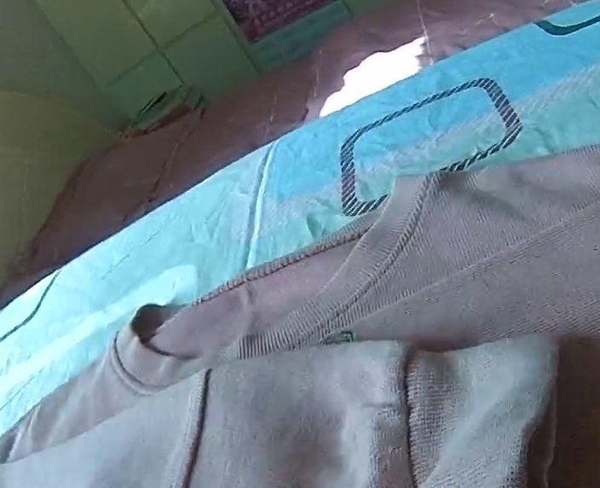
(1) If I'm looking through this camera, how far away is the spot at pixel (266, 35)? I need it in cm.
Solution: Roughly 235.0 cm.
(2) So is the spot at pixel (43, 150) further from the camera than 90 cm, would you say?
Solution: Yes.
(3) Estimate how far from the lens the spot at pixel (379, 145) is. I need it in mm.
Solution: Roughly 382 mm.
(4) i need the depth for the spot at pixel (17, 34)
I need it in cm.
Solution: Roughly 211.6 cm.
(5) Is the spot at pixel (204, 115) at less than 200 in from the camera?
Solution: Yes.
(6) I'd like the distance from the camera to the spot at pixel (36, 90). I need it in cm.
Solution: Roughly 210.9 cm.
